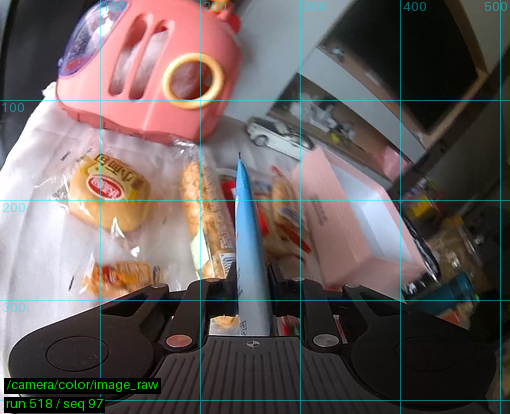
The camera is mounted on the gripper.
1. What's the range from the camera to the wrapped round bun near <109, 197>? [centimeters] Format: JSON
{"result_cm": 14.5}
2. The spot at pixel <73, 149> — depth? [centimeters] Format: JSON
{"result_cm": 18.1}
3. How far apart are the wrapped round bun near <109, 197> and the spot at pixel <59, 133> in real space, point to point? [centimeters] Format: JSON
{"result_cm": 12.0}
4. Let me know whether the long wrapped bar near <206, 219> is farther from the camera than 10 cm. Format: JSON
{"result": true}
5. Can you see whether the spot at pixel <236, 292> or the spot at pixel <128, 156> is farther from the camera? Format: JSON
{"result": "spot at pixel <128, 156>"}
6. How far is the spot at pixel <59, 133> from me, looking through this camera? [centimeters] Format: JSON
{"result_cm": 18.0}
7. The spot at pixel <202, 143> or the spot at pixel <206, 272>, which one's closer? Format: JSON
{"result": "spot at pixel <206, 272>"}
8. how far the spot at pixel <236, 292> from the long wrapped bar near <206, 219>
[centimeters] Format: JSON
{"result_cm": 9.3}
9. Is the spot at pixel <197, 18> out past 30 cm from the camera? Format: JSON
{"result": false}
